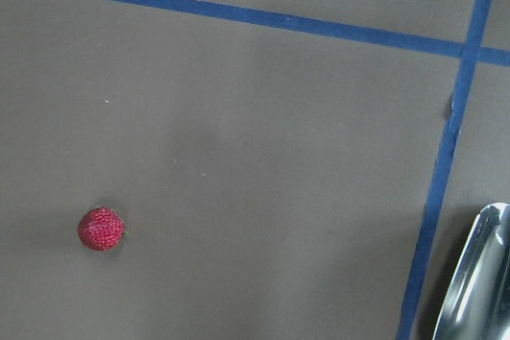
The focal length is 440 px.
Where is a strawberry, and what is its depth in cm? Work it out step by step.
Pixel: (101, 227)
Edge pixels: (91, 248), (110, 209)
Size in the image = sqrt((110 - 91)^2 + (248 - 209)^2) = 43 px
True size ≈ 3.0 cm
Depth = focal length * true size / size in the image = 440 * 3.0 / 43 = 30.7 cm
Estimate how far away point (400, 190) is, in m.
0.300
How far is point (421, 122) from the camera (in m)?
0.297
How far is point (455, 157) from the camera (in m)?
0.294
